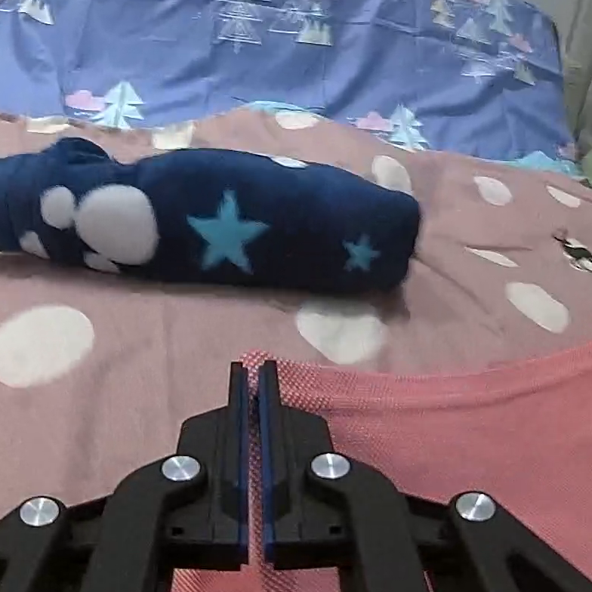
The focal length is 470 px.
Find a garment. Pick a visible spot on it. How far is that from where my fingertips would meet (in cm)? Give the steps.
Where the fingertips would meet: at (254, 378), depth ~ 13.1 cm
Garment: at (183, 215), depth ~ 31.3 cm
Forward = object depth - fingertip depth = 31.3 - 13.1 = 18.2 cm
Right of the fingertips ~ -4.8 cm
Down from the fingertips ~ -6.3 cm
Distance = sqrt(forward**2 + right**2 + down**2) = sqrt(18.2**2 + (-4.8)**2 + (-6.3)**2) = 19.8 cm
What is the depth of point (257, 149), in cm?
61.5
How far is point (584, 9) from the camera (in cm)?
115.4
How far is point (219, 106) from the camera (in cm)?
87.1
